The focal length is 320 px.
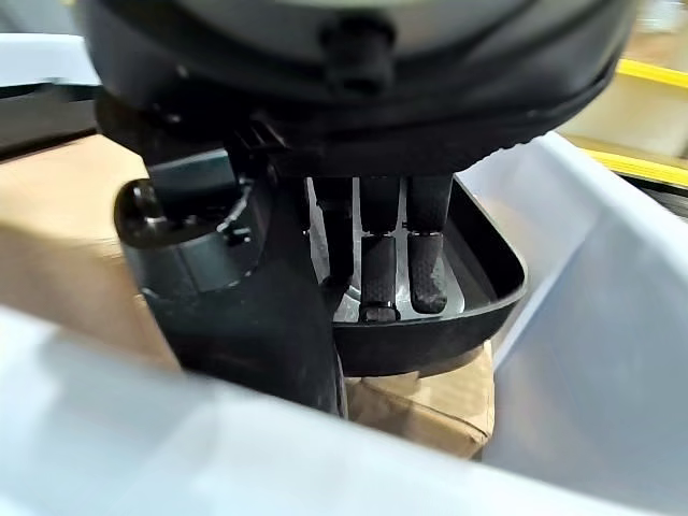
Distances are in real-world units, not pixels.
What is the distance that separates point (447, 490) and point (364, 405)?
5.8cm

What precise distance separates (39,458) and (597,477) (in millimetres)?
175

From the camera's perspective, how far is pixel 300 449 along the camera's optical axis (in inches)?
2.78

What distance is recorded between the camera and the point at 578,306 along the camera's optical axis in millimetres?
149

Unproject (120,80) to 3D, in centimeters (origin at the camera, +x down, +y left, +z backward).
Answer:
(-3.0, 3.5, -5.1)

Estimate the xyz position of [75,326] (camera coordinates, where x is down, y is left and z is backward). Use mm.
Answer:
(23, 109, -130)

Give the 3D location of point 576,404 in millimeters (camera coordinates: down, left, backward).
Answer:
(59, -100, -140)

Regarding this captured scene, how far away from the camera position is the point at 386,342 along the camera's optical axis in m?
0.108

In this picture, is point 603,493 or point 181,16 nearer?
point 181,16

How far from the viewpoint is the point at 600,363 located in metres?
0.132

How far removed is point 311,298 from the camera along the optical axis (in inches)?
2.91

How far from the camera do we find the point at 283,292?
65 mm

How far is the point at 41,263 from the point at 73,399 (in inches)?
3.82

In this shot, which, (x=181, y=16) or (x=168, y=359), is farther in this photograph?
(x=168, y=359)

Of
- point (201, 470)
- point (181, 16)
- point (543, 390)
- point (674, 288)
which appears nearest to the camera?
point (181, 16)

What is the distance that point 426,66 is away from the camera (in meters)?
0.045

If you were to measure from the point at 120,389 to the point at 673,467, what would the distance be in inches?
6.24

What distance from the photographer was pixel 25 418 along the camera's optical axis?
2.67 inches

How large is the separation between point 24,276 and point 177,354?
4.72 inches

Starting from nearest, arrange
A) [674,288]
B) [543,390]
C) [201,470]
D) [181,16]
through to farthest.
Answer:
[181,16]
[201,470]
[674,288]
[543,390]

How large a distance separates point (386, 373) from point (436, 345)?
2.1 centimetres

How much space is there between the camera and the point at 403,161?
2.47 inches

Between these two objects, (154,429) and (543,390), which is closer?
(154,429)
